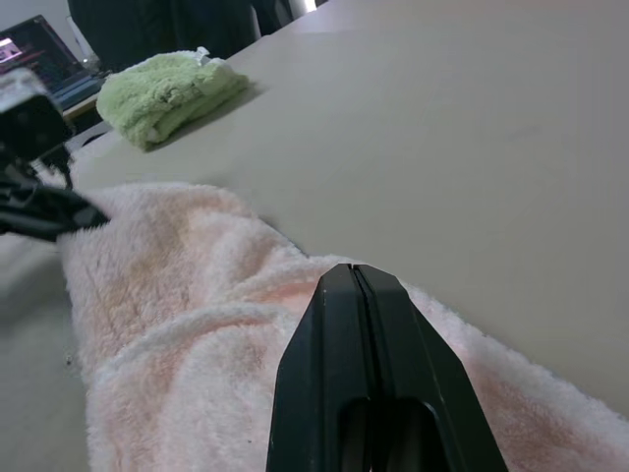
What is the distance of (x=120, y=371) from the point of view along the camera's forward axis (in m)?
0.125

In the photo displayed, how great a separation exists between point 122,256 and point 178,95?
27.9 centimetres

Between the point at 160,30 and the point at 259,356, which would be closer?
the point at 259,356

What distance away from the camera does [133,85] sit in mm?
421

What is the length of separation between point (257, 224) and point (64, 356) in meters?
0.130

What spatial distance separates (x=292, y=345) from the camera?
0.070 metres

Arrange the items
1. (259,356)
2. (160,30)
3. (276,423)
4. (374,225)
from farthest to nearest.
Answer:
(160,30)
(374,225)
(259,356)
(276,423)

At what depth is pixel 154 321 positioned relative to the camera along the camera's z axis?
154 mm

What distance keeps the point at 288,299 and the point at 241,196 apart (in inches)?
5.88

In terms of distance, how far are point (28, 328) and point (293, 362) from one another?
9.73 inches

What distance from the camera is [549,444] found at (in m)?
0.090

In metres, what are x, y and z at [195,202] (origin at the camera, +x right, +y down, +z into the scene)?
(-0.066, -0.020, 0.220)

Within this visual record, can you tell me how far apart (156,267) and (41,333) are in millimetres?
115

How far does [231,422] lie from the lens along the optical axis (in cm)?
10.3

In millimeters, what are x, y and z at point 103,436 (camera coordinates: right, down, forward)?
(-62, 59, 114)

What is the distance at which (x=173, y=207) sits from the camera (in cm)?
21.1

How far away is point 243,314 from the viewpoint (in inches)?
5.06

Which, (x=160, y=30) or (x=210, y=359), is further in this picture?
(x=160, y=30)

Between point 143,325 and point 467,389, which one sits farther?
point 143,325

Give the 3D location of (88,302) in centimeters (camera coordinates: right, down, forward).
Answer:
(-9.4, 2.8, 16.3)

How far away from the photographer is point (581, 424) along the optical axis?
89 millimetres

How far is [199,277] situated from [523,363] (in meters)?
0.139

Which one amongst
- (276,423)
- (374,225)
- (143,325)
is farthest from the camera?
(374,225)
